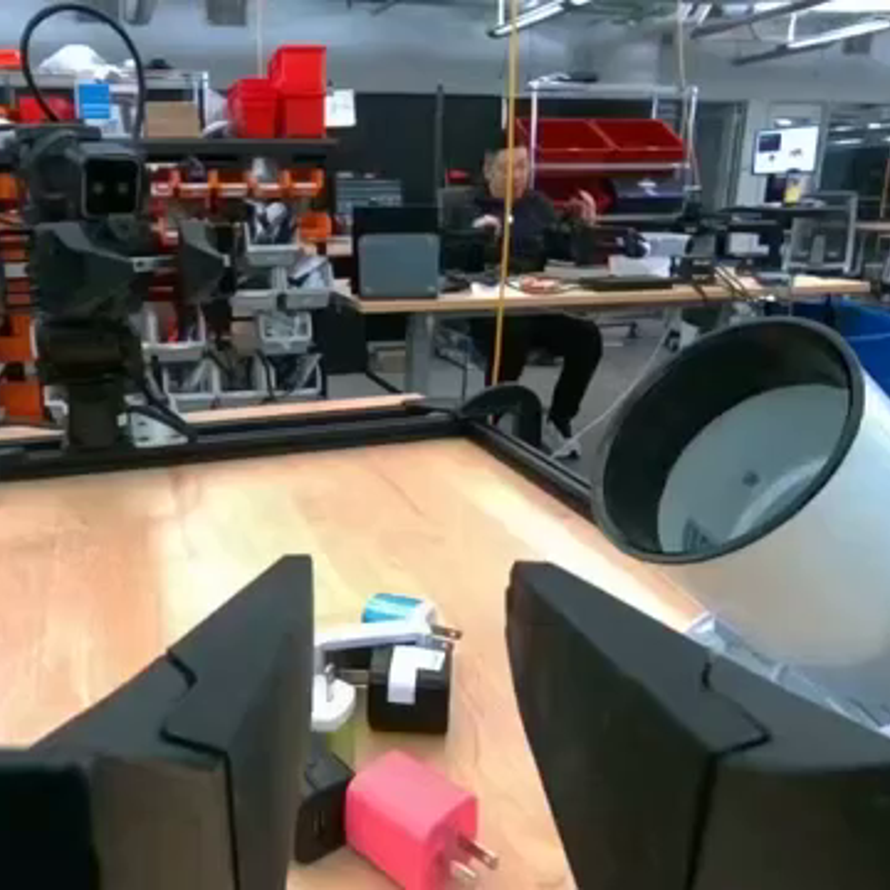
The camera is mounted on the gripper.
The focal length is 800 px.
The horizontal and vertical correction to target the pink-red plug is 2 cm right and 17 cm down.
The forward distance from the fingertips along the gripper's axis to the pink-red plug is 12 cm.
